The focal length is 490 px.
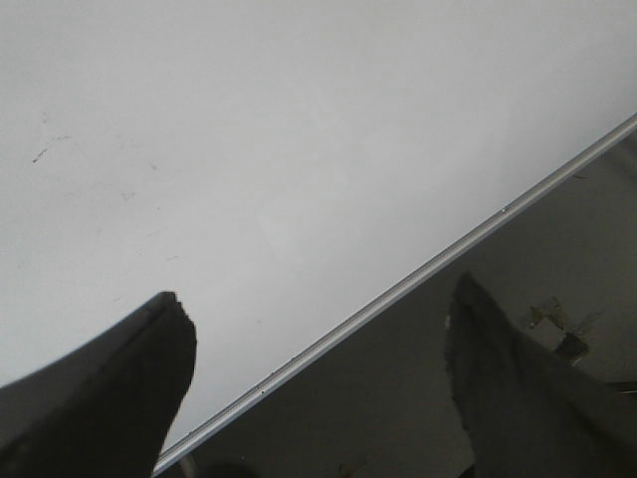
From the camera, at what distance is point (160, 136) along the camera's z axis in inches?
12.21

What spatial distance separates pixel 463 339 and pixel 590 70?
414 mm

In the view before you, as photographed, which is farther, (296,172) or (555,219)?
(555,219)

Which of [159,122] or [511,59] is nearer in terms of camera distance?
[159,122]

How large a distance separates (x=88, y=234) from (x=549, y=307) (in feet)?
3.298

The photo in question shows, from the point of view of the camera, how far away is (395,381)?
1059mm

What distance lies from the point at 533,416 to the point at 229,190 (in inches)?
11.31

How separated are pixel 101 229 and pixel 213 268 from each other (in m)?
0.084

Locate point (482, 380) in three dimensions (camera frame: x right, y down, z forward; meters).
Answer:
(0.032, 0.032, 0.096)

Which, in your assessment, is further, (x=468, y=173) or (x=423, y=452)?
(x=423, y=452)

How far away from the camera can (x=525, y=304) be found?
107.6 centimetres

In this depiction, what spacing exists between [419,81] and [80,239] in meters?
0.262

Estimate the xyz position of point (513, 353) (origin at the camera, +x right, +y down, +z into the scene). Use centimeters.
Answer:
(3.4, 2.4, 8.6)

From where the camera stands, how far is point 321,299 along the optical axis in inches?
16.70

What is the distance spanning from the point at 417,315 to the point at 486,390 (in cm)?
104.8

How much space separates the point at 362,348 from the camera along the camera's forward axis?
109.7 cm

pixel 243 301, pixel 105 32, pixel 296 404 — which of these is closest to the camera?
pixel 105 32

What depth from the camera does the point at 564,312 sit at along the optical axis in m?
1.055

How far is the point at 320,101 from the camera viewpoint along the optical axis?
0.342 m

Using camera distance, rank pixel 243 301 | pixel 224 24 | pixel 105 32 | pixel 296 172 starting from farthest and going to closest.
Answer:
pixel 243 301, pixel 296 172, pixel 224 24, pixel 105 32

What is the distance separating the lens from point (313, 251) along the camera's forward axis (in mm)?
397

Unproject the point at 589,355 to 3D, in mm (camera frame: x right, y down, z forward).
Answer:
(556, 284, 1013)

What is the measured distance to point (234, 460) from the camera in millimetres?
1034
